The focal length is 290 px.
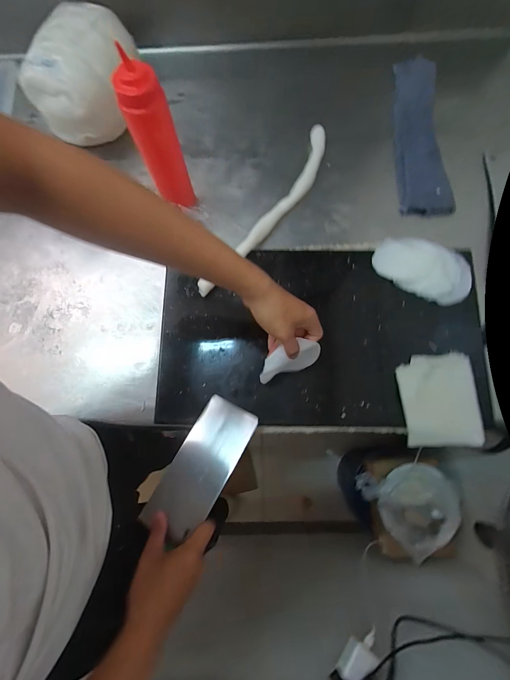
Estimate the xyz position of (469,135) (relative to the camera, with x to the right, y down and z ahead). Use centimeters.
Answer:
(49.7, -47.3, 66.4)

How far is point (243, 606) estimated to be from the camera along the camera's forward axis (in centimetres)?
74.9

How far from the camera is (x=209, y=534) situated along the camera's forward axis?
38.8 centimetres

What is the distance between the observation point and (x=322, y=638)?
637 millimetres

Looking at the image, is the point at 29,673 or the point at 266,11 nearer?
the point at 29,673

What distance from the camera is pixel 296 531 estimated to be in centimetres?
116.8

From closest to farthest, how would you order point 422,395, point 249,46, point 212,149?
point 422,395 < point 212,149 < point 249,46

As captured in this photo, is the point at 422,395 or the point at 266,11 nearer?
the point at 422,395

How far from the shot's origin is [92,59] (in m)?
0.49

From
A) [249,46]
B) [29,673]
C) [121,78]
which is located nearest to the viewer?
[29,673]

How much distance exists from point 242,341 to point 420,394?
30.3 centimetres

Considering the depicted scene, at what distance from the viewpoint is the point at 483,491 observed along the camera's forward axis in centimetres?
85.7

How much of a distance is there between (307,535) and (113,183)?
4.189ft

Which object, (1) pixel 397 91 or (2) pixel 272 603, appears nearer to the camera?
(1) pixel 397 91

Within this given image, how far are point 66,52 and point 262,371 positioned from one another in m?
0.65

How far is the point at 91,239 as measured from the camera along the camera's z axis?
0.28 metres

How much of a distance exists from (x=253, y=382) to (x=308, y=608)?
0.68 metres

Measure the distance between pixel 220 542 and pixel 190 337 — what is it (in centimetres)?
92.6

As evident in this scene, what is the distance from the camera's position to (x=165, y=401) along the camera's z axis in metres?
0.48

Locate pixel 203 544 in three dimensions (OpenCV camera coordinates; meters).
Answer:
(-0.068, 0.269, 0.377)

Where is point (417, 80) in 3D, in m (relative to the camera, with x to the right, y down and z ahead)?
(0.372, -0.597, 0.658)

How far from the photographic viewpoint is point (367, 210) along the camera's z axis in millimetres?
569

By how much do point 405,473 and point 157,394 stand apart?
0.82m
